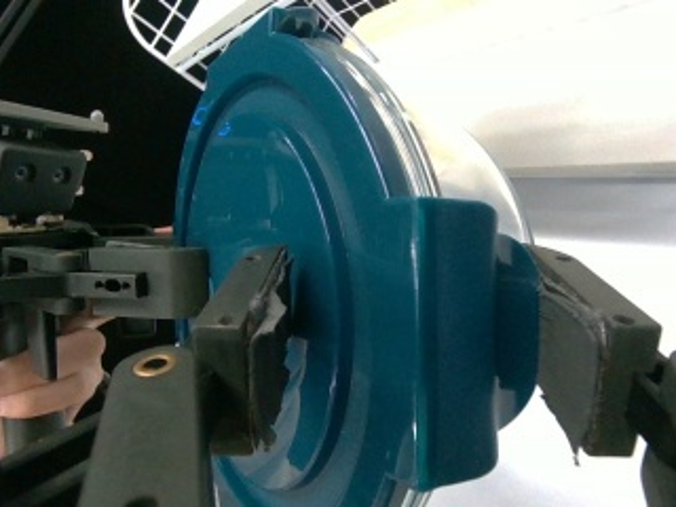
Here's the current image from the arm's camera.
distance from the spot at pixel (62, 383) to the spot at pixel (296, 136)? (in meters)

0.198

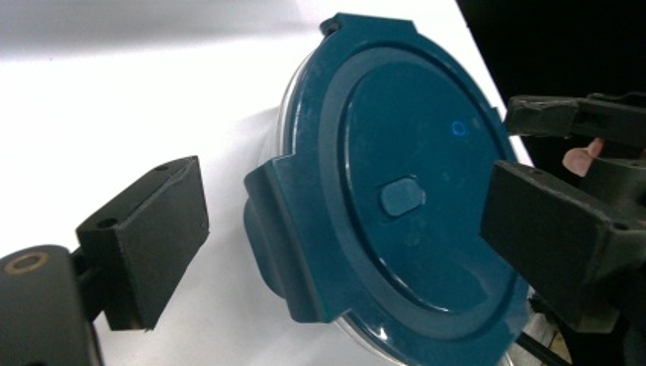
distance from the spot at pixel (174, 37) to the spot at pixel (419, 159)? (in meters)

0.133

